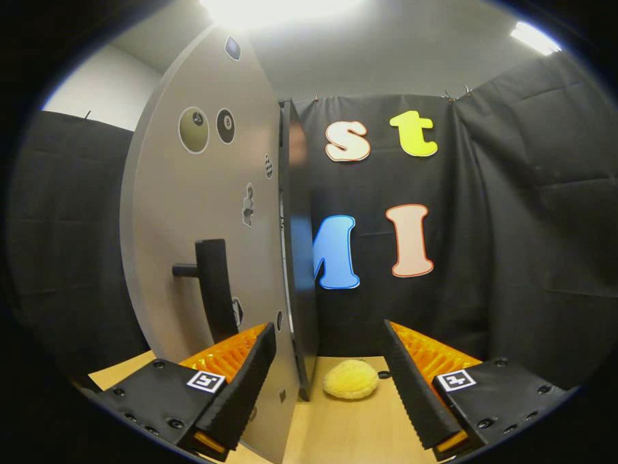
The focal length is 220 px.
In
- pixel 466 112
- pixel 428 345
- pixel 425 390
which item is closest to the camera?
pixel 425 390

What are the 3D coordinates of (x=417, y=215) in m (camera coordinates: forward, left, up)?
(0.722, -0.381, 0.069)

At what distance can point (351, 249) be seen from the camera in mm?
767

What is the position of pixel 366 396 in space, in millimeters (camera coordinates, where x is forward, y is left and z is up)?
(440, -142, -526)

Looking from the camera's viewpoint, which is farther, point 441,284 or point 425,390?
point 441,284

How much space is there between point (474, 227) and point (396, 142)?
475 millimetres

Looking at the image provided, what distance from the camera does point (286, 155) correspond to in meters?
0.450

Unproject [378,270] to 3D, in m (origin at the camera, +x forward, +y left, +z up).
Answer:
(0.745, -0.243, -0.154)

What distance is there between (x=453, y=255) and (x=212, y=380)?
82.9 centimetres

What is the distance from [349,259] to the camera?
765mm

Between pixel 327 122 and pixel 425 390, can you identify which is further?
pixel 327 122

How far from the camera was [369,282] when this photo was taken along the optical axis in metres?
0.749

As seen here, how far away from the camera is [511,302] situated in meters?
0.505

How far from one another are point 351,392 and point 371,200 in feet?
2.319

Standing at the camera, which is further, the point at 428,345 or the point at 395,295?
the point at 395,295

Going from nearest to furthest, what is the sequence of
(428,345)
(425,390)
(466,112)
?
(425,390) → (428,345) → (466,112)

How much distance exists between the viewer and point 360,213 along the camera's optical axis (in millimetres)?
769

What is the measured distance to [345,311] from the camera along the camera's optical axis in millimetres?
760

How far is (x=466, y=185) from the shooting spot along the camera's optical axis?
67.0 centimetres

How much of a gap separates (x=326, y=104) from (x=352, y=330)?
3.525 ft

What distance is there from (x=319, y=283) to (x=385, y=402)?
0.516m

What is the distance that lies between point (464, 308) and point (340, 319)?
0.480 metres

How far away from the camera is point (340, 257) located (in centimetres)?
77.2
